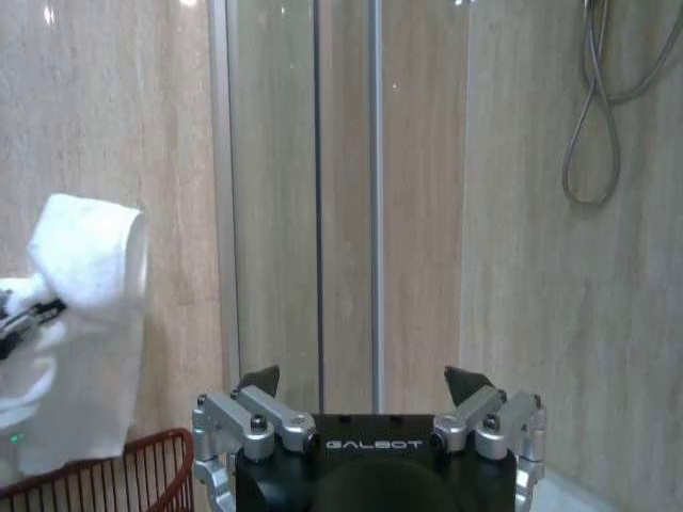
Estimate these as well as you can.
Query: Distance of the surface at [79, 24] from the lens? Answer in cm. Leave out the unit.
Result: 61.6
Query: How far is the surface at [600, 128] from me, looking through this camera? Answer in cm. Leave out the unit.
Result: 90.5
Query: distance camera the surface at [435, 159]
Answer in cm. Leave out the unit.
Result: 115.4
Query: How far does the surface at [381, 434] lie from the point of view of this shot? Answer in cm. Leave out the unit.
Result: 14.4
